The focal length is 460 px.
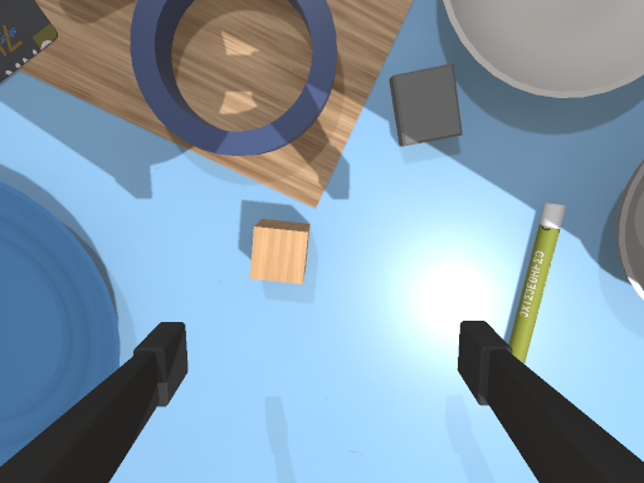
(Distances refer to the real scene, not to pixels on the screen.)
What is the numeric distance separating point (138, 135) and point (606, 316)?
0.944ft

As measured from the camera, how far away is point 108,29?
24.1 cm

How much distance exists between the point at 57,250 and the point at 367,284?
0.17 m

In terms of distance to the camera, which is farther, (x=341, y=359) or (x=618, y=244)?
(x=341, y=359)

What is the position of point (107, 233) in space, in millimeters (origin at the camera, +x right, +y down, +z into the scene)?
(-124, -5, 263)

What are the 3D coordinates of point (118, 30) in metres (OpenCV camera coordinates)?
(-0.107, -0.111, 0.241)

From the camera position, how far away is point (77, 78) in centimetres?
24.6

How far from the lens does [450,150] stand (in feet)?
0.82

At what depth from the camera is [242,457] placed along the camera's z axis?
29.0 centimetres

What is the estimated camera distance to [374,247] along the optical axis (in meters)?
0.26

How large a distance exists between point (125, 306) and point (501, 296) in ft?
0.73

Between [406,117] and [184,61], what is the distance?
0.12 m

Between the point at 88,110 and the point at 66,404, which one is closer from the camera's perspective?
the point at 88,110

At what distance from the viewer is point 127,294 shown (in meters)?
0.27

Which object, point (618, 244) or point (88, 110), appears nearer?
point (618, 244)

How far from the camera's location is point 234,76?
0.24 meters

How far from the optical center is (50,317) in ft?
0.88
